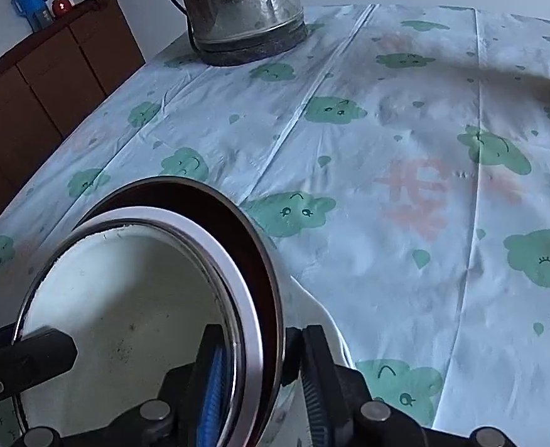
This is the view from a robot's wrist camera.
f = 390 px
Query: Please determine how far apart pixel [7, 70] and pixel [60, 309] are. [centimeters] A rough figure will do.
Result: 195 cm
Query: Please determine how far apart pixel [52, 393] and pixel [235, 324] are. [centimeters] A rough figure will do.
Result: 10 cm
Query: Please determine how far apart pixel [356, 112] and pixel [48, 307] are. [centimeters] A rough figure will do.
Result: 30 cm
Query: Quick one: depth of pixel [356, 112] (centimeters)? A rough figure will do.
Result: 34 cm
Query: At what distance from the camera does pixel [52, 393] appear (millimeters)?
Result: 133 mm
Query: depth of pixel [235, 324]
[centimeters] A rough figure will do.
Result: 11 cm
